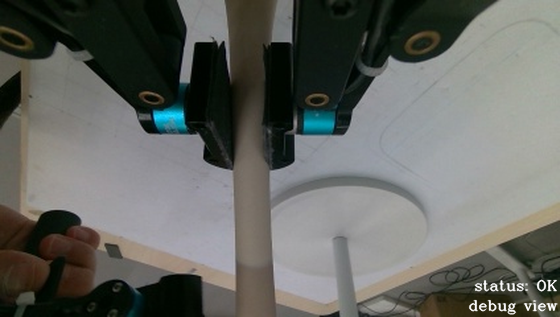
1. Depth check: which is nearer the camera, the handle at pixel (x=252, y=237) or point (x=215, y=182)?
the handle at pixel (x=252, y=237)
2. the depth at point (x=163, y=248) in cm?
41.9 centimeters
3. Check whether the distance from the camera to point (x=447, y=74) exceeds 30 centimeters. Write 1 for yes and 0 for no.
0
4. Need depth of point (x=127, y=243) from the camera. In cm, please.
44.2 centimeters
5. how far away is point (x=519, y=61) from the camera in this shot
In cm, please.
20.6 centimeters
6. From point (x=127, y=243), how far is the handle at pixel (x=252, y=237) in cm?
42.3 centimeters
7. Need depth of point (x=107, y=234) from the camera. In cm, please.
42.6 centimeters
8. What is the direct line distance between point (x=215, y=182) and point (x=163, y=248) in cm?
18.1 centimeters
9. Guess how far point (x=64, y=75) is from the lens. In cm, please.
23.3 centimeters
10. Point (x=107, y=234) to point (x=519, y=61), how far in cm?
52.0 centimeters
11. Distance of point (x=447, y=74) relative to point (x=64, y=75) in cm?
30.5 centimeters
